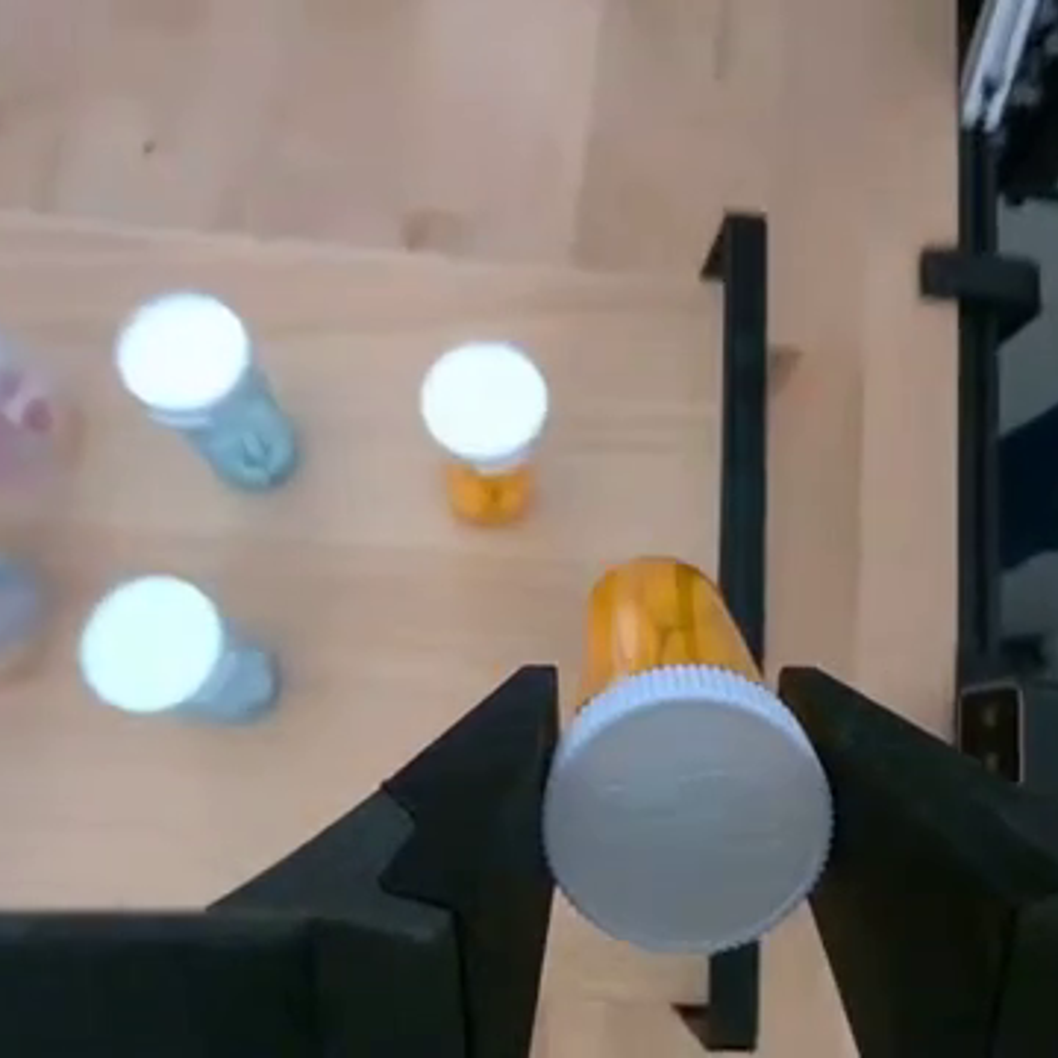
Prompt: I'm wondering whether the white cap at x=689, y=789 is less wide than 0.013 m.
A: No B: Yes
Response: A

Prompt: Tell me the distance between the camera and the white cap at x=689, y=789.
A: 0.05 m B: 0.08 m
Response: B

